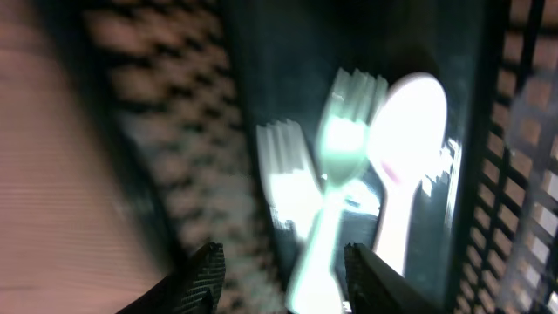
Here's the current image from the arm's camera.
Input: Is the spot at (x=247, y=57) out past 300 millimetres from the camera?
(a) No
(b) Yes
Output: (a)
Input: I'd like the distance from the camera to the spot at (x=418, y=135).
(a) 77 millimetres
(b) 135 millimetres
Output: (b)
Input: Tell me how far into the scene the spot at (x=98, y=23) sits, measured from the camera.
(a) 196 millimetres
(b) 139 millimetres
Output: (b)
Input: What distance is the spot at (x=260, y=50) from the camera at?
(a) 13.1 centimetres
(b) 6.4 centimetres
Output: (a)
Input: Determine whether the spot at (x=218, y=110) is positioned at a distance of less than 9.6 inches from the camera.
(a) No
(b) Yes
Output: (b)
